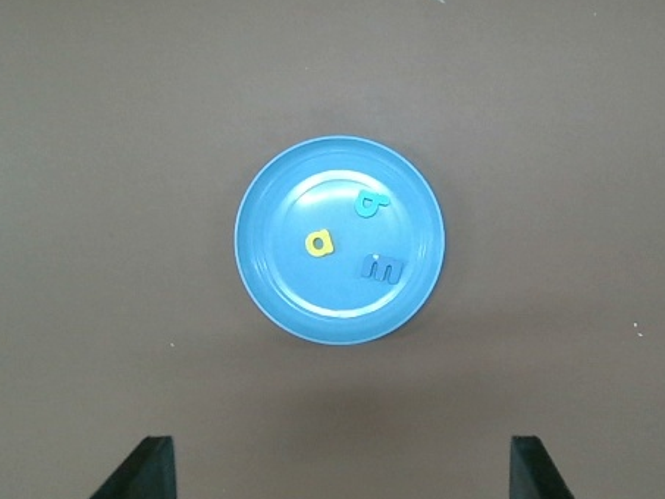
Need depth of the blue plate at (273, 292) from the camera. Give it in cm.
55.6 cm

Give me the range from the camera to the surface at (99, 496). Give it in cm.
12.4 cm

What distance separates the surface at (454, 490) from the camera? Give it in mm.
570 mm

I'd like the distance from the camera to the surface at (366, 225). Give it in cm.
54.9 cm

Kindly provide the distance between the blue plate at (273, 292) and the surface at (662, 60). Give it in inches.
17.3 in

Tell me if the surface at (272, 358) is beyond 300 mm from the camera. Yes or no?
yes

